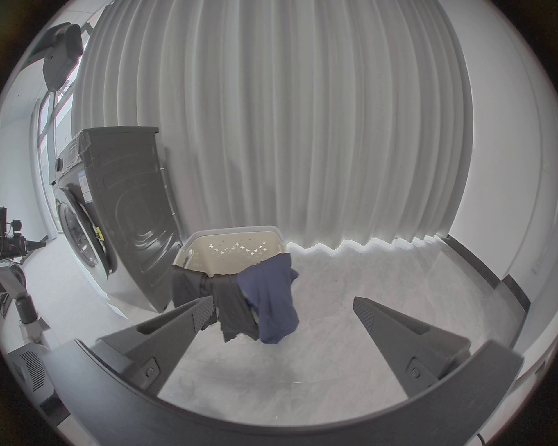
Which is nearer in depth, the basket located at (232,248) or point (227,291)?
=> Point (227,291) is the nearer one.
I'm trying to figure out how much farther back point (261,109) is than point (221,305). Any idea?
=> Just about 26.0 cm.
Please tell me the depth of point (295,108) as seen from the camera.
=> Maybe 67.1 cm.
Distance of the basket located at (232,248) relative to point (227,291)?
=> Around 27.6 cm.
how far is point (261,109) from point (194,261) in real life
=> The distance is about 80.1 cm.
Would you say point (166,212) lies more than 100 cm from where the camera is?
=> Nope
